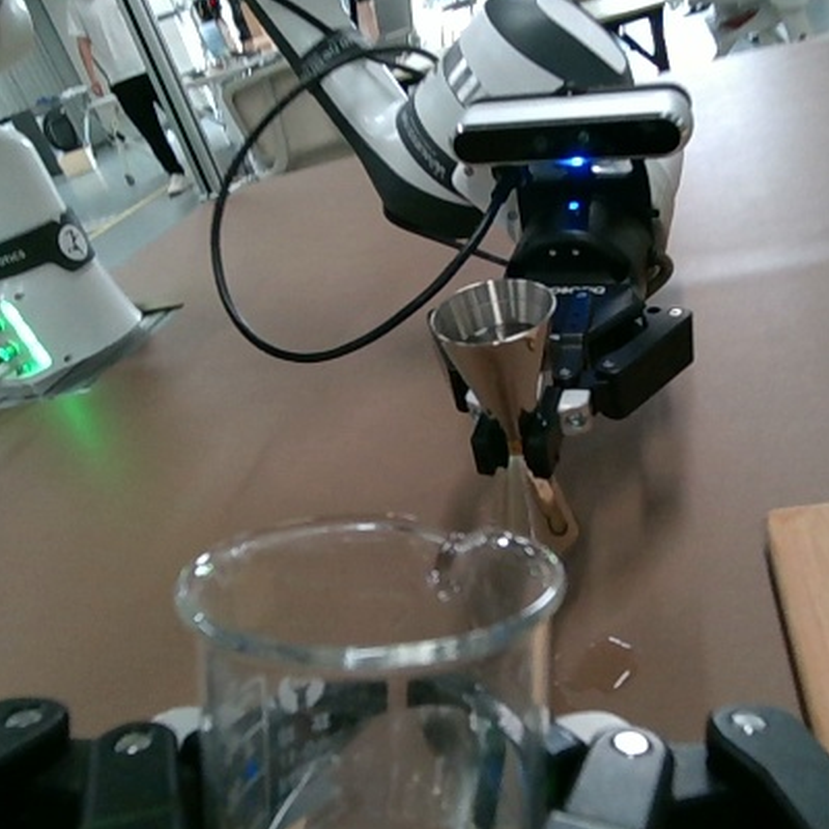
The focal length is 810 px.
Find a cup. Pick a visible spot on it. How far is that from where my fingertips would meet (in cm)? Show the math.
Where the fingertips would meet: at (408, 670), depth ≈ 16.4 cm
Cup: at (367, 678), depth ≈ 9.9 cm
Forward = object depth - fingertip depth = 9.9 - 16.4 = -6.5 cm
Right of the fingertips ≈ -0.1 cm
Down from the fingertips ≈ -2.3 cm
Distance = √(forward² + right² + down²) = √((-6.5)² + (-0.1)² + (-2.3)²) = 6.9 cm
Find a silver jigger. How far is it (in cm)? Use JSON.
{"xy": [494, 342], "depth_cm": 32.3}
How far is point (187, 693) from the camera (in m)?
0.389
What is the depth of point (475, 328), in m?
0.342
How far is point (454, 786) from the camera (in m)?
0.100
